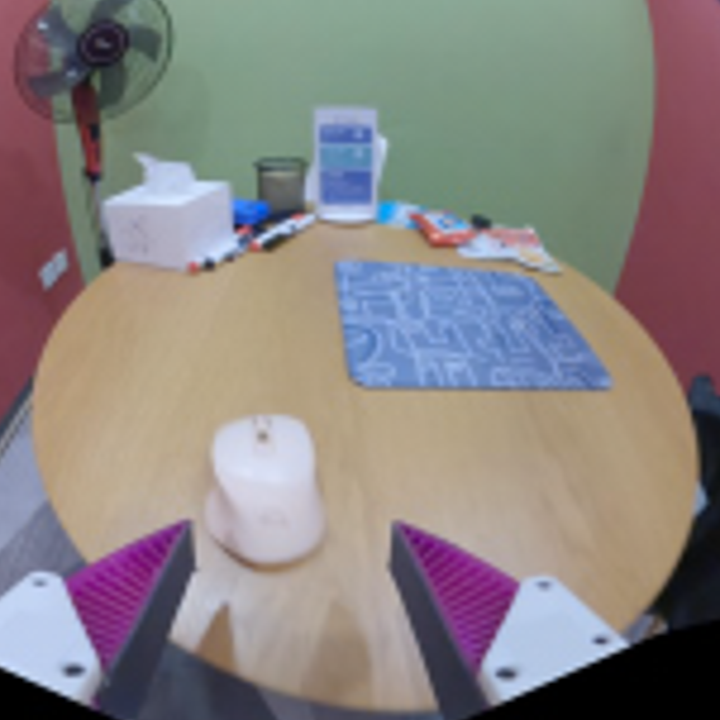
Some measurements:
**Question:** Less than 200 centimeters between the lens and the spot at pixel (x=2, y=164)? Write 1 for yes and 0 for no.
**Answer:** 1

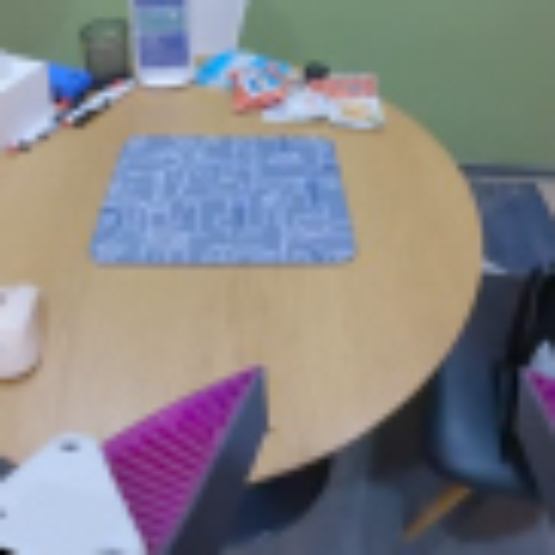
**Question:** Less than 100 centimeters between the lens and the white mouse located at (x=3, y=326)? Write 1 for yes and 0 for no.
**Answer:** 1

